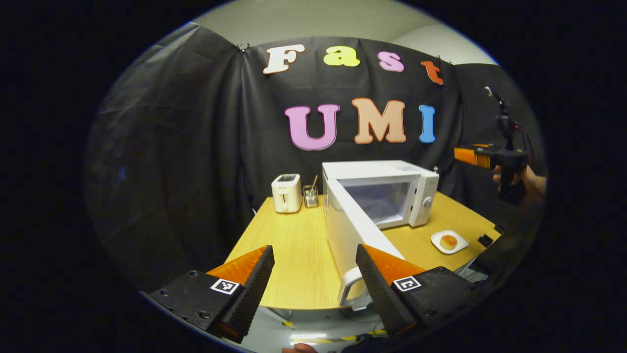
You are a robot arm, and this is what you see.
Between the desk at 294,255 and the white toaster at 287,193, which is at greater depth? The white toaster.
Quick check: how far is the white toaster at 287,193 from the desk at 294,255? 34.6 cm.
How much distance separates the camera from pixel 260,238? 55.3 cm.
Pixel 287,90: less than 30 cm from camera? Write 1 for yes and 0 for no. 0
